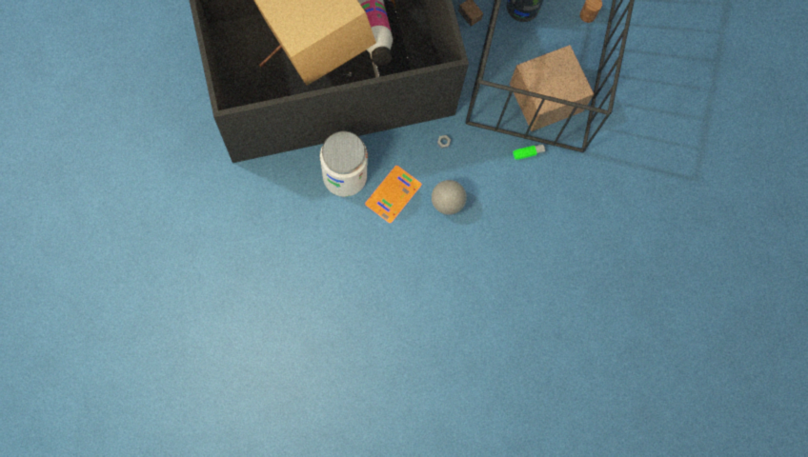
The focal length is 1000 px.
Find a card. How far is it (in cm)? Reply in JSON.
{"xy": [393, 194], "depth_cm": 164.9}
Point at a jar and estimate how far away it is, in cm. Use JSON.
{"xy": [344, 163], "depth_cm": 152.0}
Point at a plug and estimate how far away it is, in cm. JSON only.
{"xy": [528, 151], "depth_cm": 166.5}
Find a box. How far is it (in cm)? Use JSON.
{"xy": [554, 82], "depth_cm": 162.1}
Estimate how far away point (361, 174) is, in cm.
156.4
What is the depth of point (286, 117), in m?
1.51
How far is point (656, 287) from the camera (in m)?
1.63
